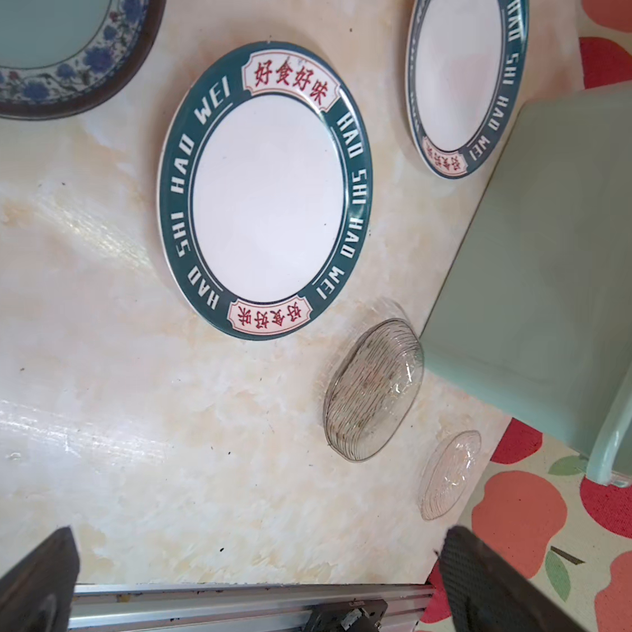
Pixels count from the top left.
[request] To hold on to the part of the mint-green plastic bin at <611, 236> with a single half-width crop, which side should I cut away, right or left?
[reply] left
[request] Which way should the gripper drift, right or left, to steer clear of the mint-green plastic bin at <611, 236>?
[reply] left
